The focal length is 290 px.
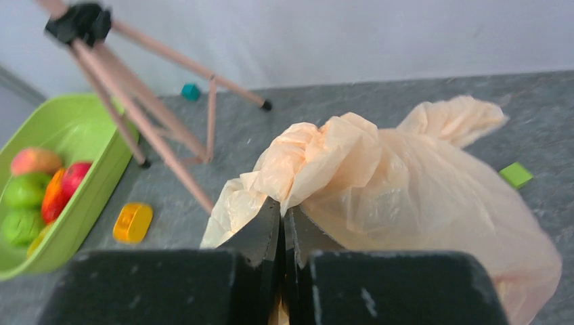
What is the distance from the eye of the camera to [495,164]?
1.290ft

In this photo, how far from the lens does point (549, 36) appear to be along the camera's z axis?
39.5cm

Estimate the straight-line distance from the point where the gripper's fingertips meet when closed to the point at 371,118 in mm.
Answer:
373

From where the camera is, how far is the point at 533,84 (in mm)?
433

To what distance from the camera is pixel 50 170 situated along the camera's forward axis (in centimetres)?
59.7

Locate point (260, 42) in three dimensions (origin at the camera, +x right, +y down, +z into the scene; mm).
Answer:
(-43, -204, 493)

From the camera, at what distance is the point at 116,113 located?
1.356 ft

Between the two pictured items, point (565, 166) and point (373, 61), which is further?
point (373, 61)

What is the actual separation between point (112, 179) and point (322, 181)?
541 mm

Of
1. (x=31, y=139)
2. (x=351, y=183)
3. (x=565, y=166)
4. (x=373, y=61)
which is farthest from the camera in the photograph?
(x=31, y=139)

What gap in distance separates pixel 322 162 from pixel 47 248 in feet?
1.714

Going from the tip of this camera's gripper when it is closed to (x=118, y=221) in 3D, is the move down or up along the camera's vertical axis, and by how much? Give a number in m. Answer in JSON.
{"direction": "down", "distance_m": 0.076}

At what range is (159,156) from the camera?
577 mm

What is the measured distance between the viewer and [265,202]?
12.4cm

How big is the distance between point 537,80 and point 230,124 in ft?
1.652

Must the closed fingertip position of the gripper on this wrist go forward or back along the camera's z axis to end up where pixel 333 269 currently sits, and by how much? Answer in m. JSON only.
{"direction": "back", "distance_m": 0.118}

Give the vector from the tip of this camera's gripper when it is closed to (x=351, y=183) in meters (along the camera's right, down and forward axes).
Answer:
(0.035, -0.007, 0.001)

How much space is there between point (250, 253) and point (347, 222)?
0.292 ft

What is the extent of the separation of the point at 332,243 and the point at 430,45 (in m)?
0.457

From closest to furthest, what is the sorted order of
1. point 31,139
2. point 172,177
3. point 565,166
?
point 565,166
point 172,177
point 31,139

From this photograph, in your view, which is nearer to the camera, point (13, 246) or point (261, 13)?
point (261, 13)

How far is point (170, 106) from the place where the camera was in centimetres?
64.0

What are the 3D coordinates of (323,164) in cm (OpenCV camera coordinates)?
(1.6, 0.0, 12.7)

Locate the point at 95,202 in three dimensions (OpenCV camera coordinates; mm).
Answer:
(-340, 70, 517)

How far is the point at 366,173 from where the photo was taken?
151 mm

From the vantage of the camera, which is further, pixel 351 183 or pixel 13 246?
pixel 13 246

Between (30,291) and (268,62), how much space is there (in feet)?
1.898
